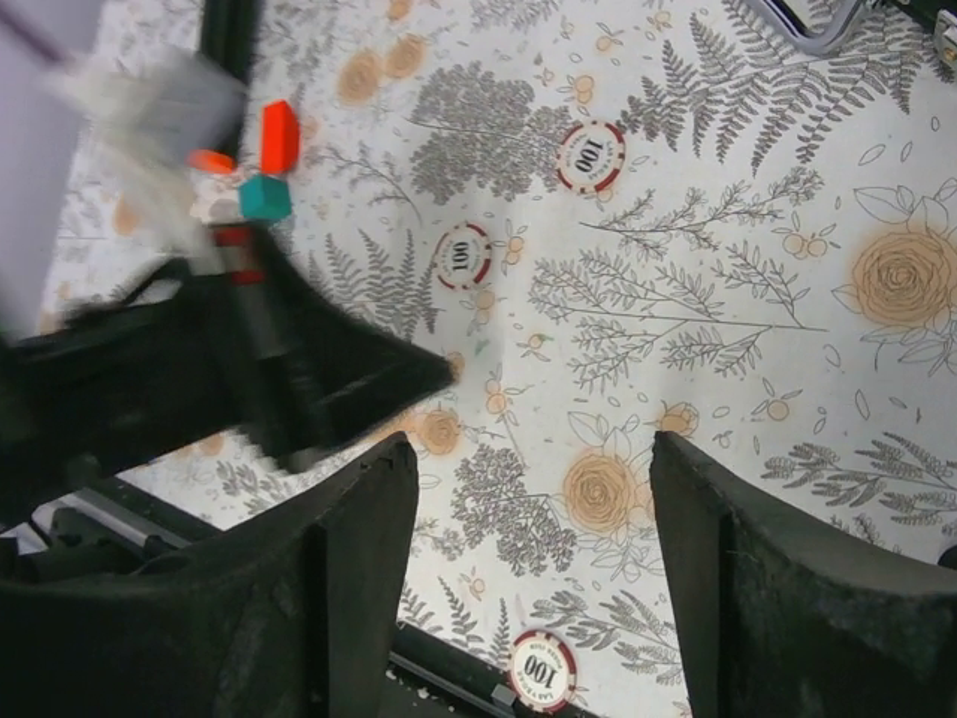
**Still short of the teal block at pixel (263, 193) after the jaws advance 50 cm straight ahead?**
No

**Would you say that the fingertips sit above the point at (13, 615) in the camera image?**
Yes.

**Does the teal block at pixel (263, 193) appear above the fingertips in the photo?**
Yes.

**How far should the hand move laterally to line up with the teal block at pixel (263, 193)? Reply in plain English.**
It's 19.1 cm left.

